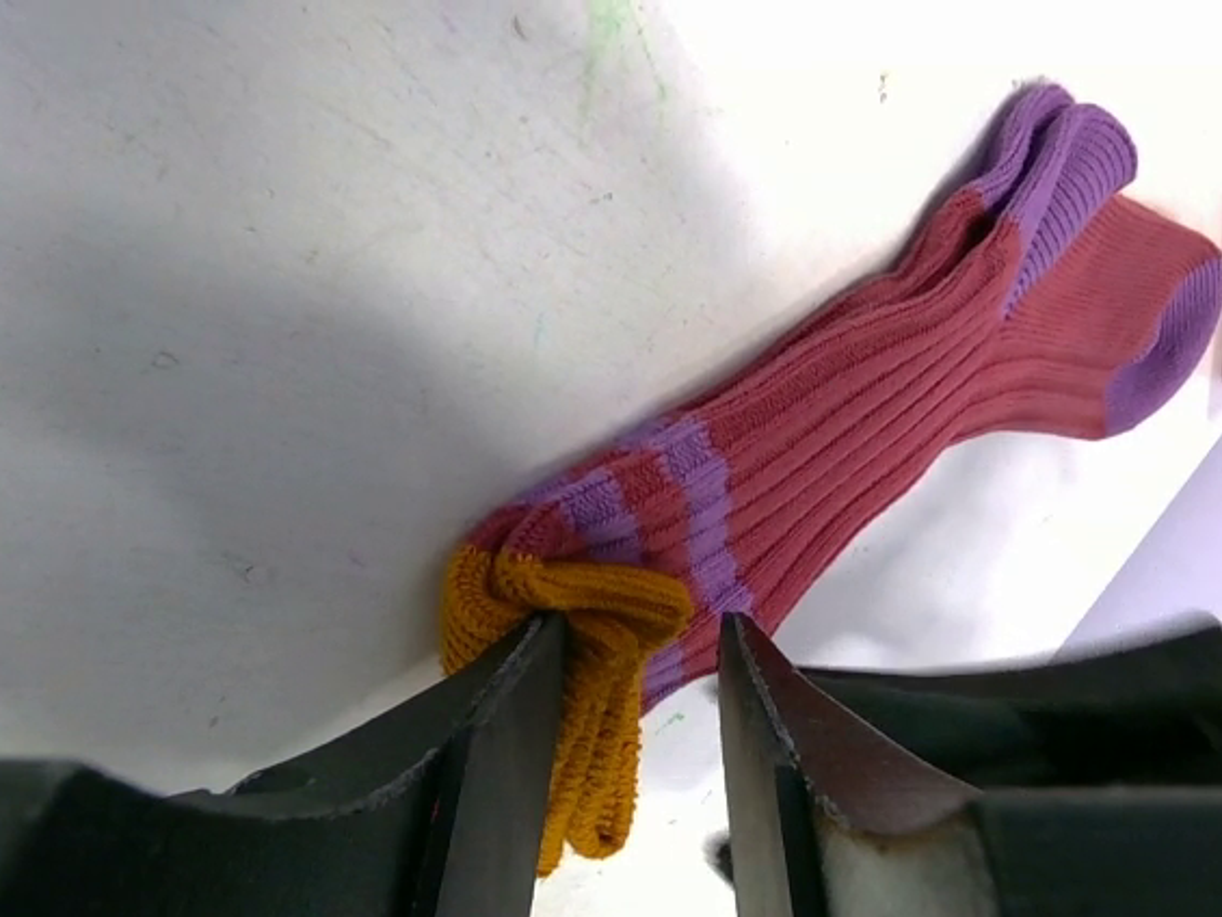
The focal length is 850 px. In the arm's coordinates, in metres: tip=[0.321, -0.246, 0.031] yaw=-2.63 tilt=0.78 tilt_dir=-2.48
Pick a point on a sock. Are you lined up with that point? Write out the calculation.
Sock: at (1050, 308)
Going straight down, the gripper lands at: (619, 610)
Offset right in the picture ≈ 0.153 m
Offset up in the picture ≈ 0.001 m
Picture right, in the arm's axes = (cos(yaw), sin(yaw)) = (cos(-2.63), sin(-2.63)) = (-0.872, -0.490)
Picture up, in the arm's axes = (-sin(yaw), cos(yaw)) = (0.490, -0.872)
Move = offset right * picture right + offset up * picture up = 0.153 * (-0.872, -0.490) + 0.001 * (0.490, -0.872) = (-0.133, -0.076) m
Target = tip + move = (0.321, -0.246) + (-0.133, -0.076) = (0.188, -0.322) m
Distance to move = sqrt((-0.133)^2 + (-0.076)^2) = 0.153 m
Lined up (within 0.02 m)? 0.153 >= 0.02, so no
